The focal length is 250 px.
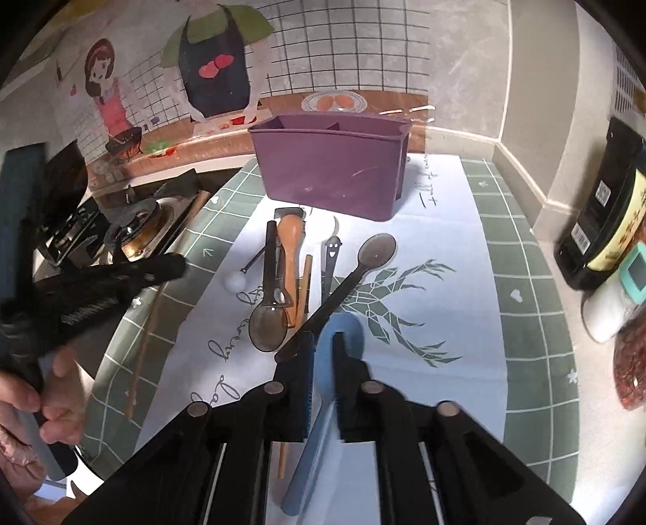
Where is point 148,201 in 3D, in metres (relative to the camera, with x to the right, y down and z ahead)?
(-0.296, -0.124, 0.335)

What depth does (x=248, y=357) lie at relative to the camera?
0.192 m

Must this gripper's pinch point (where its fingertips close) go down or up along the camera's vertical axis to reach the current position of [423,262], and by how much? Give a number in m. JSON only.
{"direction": "up", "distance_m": 0.048}

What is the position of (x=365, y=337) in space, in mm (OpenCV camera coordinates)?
(35, 51, 196)

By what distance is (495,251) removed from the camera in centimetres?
23.2

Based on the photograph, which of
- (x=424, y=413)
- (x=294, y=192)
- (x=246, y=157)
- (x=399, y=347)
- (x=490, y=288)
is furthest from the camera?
(x=246, y=157)

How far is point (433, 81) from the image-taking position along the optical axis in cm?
28.8

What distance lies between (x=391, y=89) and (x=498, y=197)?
0.814 feet

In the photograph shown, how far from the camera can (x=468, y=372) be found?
0.162m

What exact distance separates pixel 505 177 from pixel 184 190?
52.5cm

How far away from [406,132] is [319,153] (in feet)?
0.314

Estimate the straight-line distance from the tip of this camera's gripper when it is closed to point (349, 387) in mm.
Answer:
51

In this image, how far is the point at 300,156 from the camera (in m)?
0.257

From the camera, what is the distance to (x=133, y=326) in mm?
204

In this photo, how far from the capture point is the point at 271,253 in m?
0.261

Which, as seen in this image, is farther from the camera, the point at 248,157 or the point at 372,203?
the point at 248,157

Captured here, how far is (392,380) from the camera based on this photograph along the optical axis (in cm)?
16.9

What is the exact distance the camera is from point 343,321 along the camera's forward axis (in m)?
0.204

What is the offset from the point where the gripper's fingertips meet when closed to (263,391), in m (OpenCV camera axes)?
(-0.020, 0.002, -0.055)

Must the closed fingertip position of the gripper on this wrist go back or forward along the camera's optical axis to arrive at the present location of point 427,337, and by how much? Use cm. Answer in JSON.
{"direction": "forward", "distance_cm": 6.0}

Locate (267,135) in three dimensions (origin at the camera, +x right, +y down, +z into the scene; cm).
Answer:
(-6.3, -16.0, 25.1)

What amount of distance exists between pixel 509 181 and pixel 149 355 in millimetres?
528

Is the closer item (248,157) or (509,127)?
(509,127)

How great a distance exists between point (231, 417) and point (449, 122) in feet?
1.601

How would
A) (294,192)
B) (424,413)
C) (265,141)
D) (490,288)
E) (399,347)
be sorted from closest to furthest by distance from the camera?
(424,413), (399,347), (490,288), (265,141), (294,192)

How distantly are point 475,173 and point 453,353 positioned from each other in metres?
0.304

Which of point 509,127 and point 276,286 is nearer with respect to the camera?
point 276,286
